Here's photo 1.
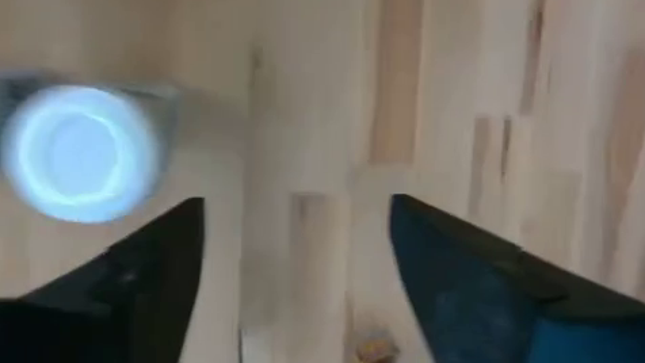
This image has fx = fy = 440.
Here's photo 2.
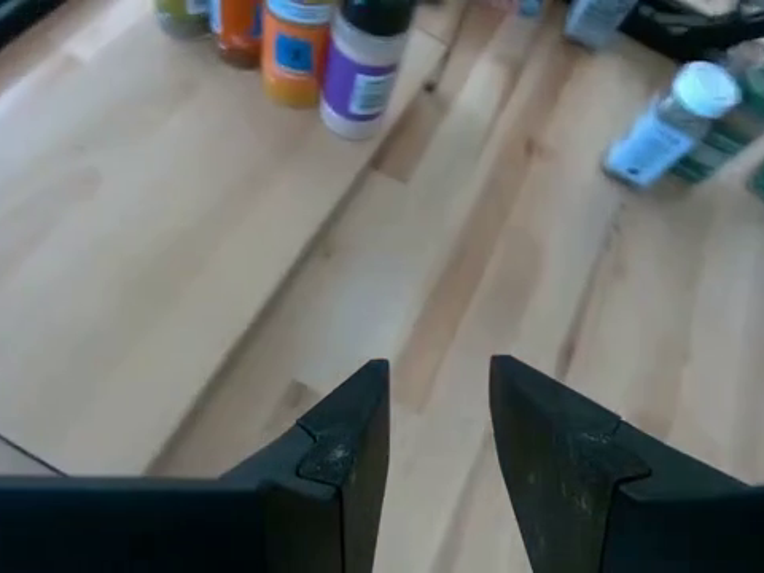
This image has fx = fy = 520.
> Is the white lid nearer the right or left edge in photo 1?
left
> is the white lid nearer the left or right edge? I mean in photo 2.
right
